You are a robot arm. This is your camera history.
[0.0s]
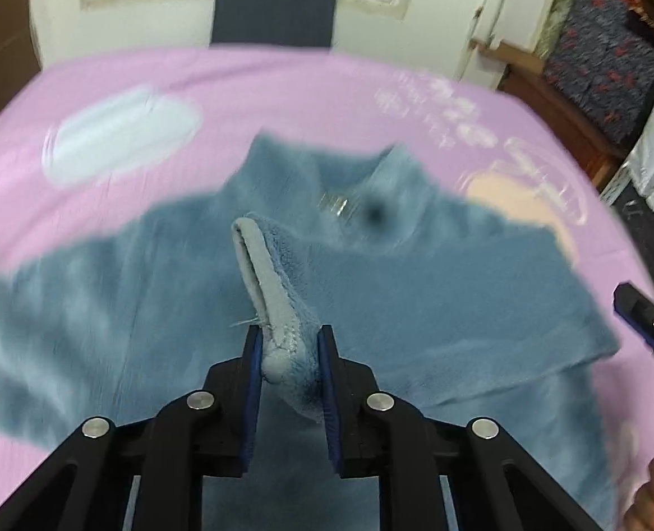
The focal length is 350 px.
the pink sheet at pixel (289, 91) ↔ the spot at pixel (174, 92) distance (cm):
13.7
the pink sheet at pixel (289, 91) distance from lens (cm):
37.5
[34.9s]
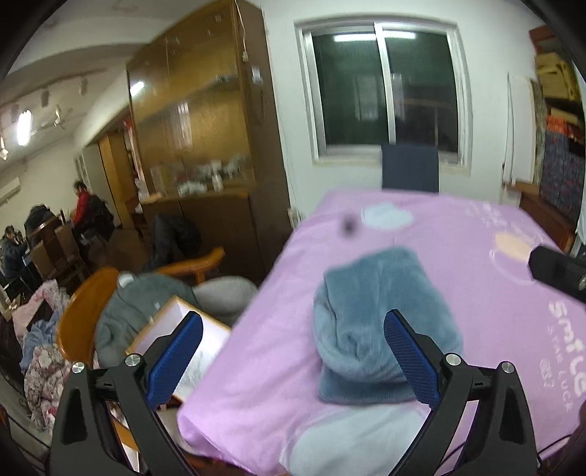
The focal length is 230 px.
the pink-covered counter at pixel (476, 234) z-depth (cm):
49.8
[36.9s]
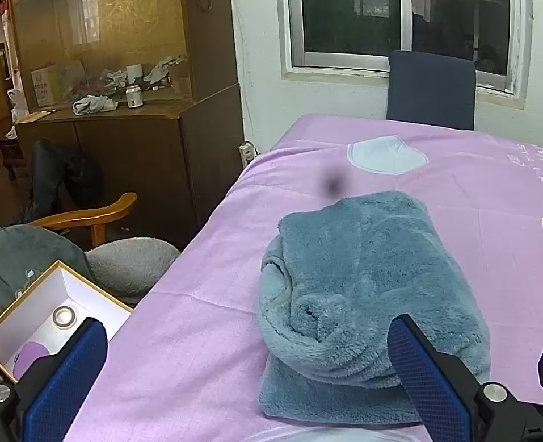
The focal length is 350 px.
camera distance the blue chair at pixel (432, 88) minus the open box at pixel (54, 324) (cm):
73.9
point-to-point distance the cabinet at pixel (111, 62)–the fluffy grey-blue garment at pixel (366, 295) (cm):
173.8
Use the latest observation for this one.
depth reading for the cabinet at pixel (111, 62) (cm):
149.7
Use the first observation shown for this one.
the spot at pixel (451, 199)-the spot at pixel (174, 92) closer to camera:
spot at pixel (451, 199)
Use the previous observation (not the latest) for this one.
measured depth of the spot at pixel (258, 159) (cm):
131.7
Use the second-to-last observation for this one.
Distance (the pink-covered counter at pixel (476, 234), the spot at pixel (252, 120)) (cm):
127.1
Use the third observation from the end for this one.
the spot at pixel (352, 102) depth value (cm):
39.0
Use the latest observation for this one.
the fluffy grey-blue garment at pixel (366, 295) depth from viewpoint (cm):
25.3
